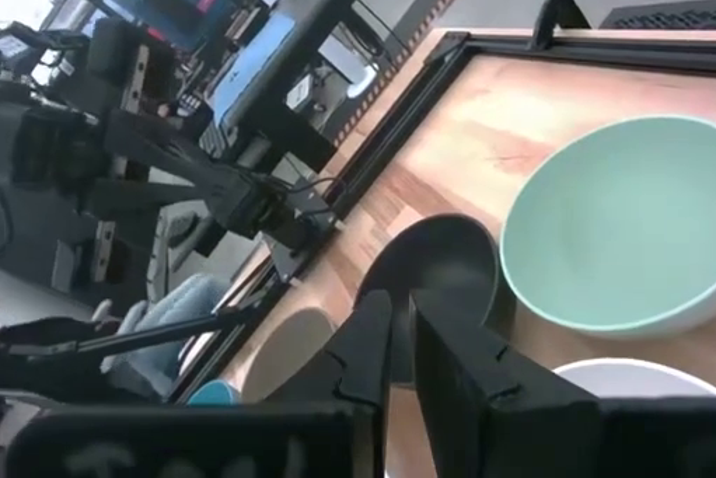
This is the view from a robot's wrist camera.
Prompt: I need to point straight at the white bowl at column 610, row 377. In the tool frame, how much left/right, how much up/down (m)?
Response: 0.125 meters right, 0.103 meters down

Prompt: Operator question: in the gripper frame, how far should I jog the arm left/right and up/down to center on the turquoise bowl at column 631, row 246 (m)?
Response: 0.185 meters right, 0.069 meters down

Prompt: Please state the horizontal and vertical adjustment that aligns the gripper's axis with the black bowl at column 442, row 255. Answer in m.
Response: 0.069 meters right, 0.114 meters down

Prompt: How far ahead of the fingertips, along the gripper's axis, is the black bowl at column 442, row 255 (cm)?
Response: about 28.5 centimeters

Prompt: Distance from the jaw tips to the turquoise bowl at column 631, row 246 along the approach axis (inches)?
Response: about 7.8 inches

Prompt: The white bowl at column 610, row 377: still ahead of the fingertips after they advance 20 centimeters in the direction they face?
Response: no

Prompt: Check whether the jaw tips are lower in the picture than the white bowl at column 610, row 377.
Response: no

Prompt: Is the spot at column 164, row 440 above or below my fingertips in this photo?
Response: below

